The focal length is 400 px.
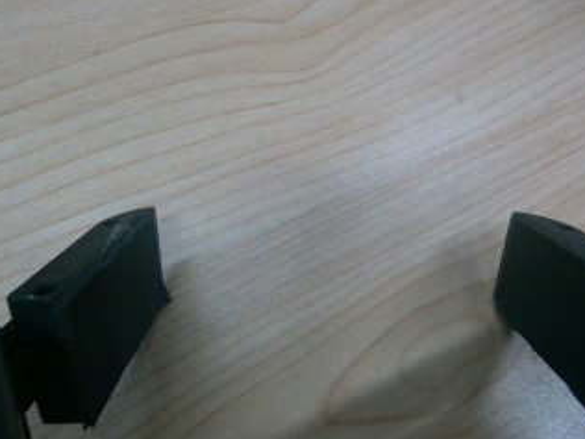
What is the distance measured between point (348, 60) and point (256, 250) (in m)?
0.076

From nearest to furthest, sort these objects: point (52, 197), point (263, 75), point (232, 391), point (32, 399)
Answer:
point (32, 399) → point (232, 391) → point (52, 197) → point (263, 75)

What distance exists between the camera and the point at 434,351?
0.095 metres

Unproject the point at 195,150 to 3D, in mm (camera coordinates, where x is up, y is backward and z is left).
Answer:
(21, -121, 29)

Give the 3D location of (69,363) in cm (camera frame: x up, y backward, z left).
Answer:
(-2.2, -6.1, 3.4)

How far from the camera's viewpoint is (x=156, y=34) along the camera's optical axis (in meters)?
0.143

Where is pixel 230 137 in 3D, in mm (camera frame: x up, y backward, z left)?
(25, -123, 19)

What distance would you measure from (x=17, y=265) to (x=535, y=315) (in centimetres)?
12.3

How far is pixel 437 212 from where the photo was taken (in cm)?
11.1

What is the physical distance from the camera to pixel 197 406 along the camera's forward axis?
0.090 m

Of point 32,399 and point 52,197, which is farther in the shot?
point 52,197

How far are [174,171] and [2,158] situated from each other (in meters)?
0.053

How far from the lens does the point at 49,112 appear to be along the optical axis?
5.01 inches

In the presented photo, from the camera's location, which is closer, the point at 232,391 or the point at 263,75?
the point at 232,391

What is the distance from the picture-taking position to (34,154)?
12.0cm

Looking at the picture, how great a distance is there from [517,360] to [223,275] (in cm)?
7.4

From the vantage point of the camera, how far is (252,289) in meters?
0.102

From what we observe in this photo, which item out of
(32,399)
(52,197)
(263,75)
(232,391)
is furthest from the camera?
(263,75)

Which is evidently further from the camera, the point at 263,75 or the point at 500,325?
the point at 263,75

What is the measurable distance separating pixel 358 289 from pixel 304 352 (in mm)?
21

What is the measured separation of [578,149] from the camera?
121 mm

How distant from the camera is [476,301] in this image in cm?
10.0

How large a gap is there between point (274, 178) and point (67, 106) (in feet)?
0.238
